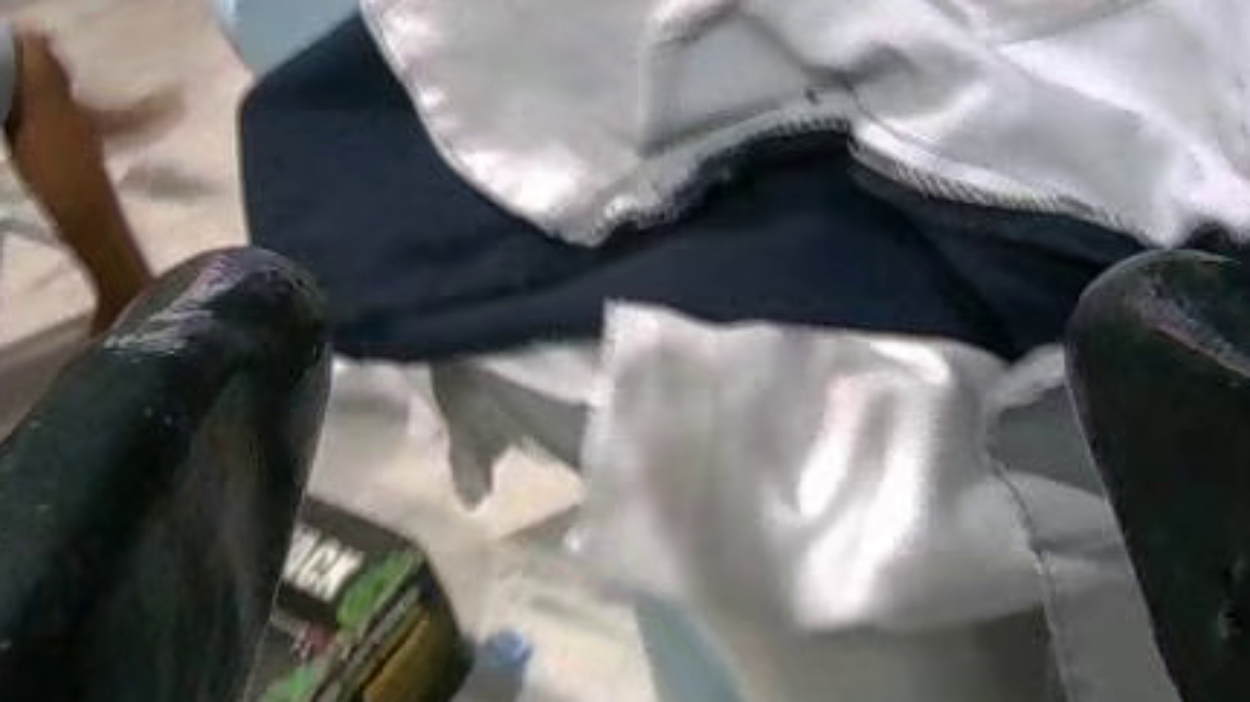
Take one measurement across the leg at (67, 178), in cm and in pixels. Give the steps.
Physical size: about 6.3 cm
Edge pixels: (33, 195), (103, 161)
Size in the image = sqrt((103 - 33)^2 + (195 - 161)^2) = 78 px
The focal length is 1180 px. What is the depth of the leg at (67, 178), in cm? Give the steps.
Depth = focal length * physical size / size in the image = 1180 * 6.3 / 78 = 95.3 cm
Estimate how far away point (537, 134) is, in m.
0.30
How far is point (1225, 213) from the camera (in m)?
0.21
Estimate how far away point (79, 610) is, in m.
0.06
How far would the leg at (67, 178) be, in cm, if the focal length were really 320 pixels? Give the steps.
Depth = focal length * physical size / size in the image = 320 * 6.3 / 78 = 25.8 cm
